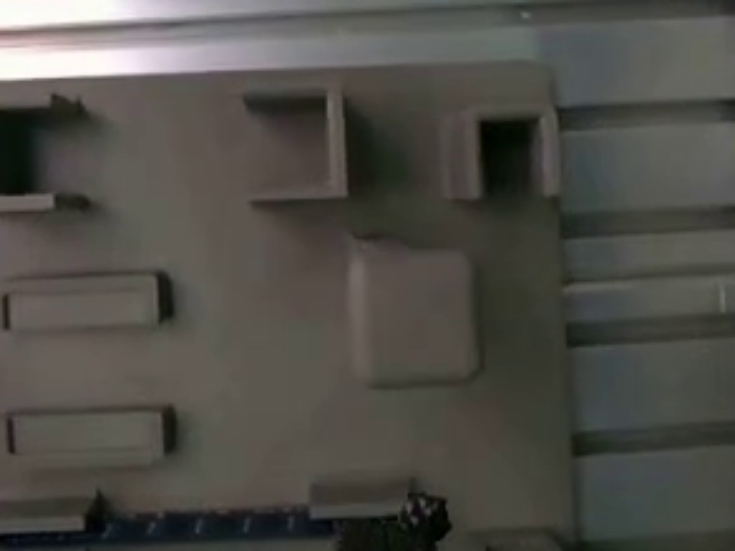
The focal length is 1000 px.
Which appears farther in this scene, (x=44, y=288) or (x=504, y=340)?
(x=504, y=340)

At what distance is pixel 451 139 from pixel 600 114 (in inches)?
2.57

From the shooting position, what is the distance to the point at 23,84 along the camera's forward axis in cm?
34.9

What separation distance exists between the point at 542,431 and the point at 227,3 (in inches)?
7.59

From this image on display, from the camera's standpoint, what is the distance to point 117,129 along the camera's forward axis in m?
0.351

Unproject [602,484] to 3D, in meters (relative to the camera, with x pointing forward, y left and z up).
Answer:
(0.378, -0.086, -0.075)

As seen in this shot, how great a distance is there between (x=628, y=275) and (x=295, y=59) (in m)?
0.147

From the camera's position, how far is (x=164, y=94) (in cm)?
35.1

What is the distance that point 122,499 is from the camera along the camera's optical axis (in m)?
0.360

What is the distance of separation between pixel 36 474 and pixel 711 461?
0.802 feet

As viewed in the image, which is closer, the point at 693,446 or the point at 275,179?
the point at 275,179

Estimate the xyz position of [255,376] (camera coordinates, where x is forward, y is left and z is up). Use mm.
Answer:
(360, 40, -35)

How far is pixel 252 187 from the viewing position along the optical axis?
35.5cm

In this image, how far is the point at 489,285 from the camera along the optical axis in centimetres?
36.4

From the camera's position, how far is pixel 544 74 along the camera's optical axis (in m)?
0.362

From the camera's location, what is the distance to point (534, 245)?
0.365 m
